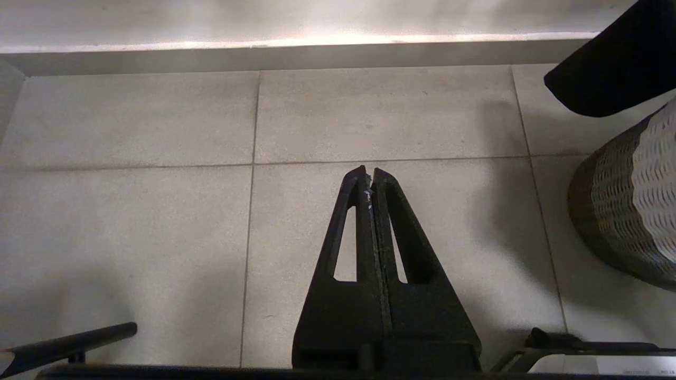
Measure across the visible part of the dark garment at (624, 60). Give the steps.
True size ~ 12.3 cm
Endpoints: (602, 32), (654, 96)
Apparent size = sqrt((654 - 602)**2 + (96 - 32)**2) = 82 px
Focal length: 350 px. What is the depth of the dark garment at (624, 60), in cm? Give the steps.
Distance from the camera = focal length * true size / apparent size = 350 * 12.3 / 82 = 52.5 cm
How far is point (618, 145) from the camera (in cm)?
56.3
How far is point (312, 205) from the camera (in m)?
0.73
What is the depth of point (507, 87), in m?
0.79
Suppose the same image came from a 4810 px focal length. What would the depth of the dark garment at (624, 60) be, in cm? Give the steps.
Distance from the camera = focal length * true size / apparent size = 4810 * 12.3 / 82 = 721.5 cm
